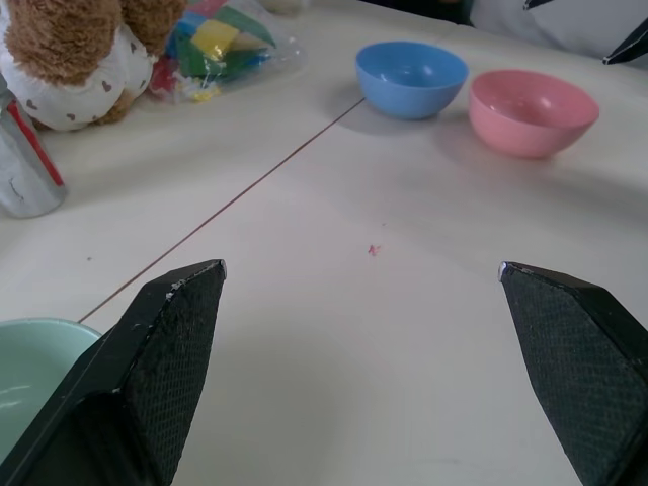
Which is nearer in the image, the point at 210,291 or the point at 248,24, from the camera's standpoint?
the point at 210,291

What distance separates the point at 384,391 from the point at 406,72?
0.365 m

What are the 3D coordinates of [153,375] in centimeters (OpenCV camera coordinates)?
(-2.7, 2.1, 6.4)

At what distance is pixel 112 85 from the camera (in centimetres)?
35.4

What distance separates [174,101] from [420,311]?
351 mm

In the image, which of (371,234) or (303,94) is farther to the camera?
(303,94)

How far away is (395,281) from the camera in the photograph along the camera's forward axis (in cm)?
28.7

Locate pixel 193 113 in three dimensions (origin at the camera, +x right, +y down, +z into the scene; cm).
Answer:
(-14.0, -14.1, 42.7)

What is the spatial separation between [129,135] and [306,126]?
0.587 feet

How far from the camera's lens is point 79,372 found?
0.060 m

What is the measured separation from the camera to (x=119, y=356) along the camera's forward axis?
60mm

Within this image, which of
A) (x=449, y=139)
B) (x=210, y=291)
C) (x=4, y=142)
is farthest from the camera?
(x=449, y=139)

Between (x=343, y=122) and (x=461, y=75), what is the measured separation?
5.28 inches

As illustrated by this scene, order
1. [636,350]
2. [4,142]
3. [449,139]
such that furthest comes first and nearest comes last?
[449,139] > [4,142] > [636,350]

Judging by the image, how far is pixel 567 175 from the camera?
385mm

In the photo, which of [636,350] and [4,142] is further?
[4,142]

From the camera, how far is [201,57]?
0.435 meters

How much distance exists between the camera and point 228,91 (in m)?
0.461

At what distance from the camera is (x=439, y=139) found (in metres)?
0.421

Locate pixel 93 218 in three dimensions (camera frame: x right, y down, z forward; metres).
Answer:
(-0.185, -0.022, 0.318)

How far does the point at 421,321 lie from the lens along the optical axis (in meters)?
0.264

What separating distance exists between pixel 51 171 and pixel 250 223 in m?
0.164
